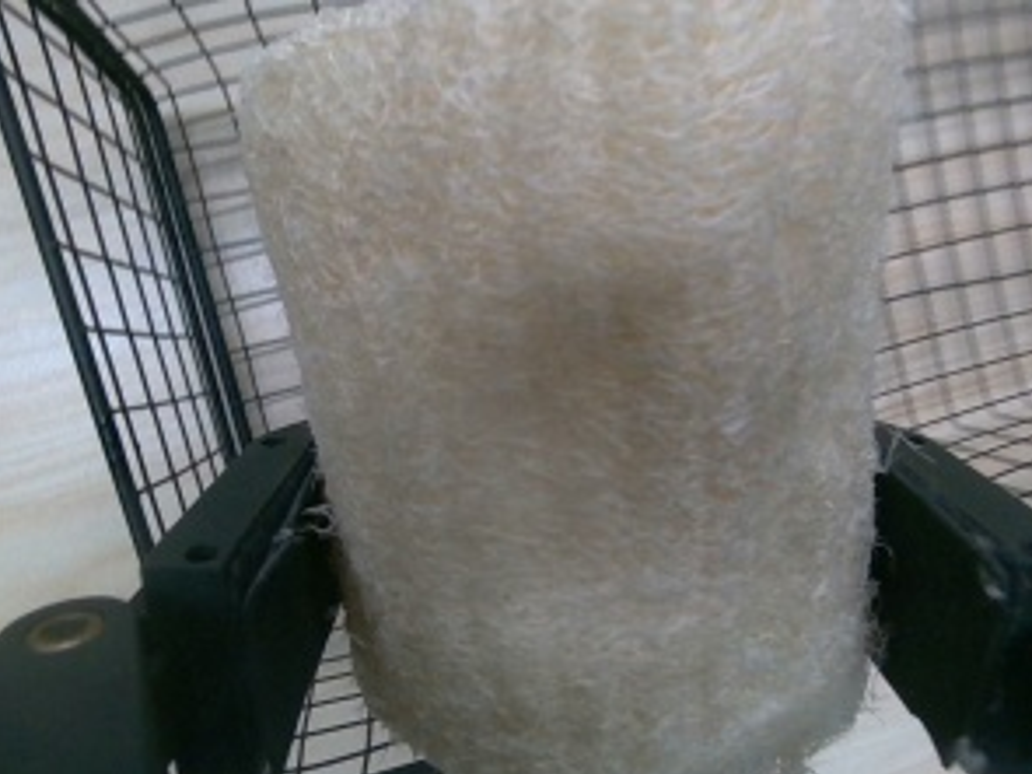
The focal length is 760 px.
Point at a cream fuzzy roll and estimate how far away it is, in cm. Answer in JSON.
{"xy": [568, 180], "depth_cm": 4.5}
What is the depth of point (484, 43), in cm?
4.3
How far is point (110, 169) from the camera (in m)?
0.188
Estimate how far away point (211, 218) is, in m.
0.194
